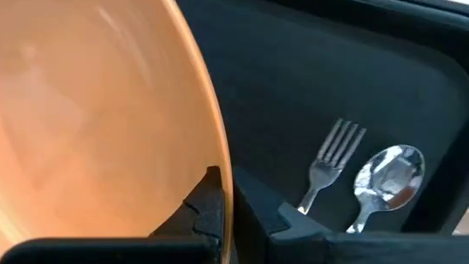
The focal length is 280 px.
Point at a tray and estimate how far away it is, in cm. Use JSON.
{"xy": [325, 51], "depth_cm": 26.4}
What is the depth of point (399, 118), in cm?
23.7
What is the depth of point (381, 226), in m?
0.235
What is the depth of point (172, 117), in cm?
12.9
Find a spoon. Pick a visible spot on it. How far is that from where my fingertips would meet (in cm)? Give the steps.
Where the fingertips would meet: pixel (226, 178), depth ≈ 10.9 cm
Spoon: pixel (389, 177), depth ≈ 22.6 cm
Forward = object depth − fingertip depth = 22.6 − 10.9 = 11.7 cm
Right of the fingertips ≈ 14.6 cm
Down from the fingertips ≈ 1.9 cm
Straight-line distance = √(forward² + right² + down²) = √(11.7² + 14.6² + 1.9²) = 18.8 cm
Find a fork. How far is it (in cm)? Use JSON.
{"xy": [335, 153], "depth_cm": 25.3}
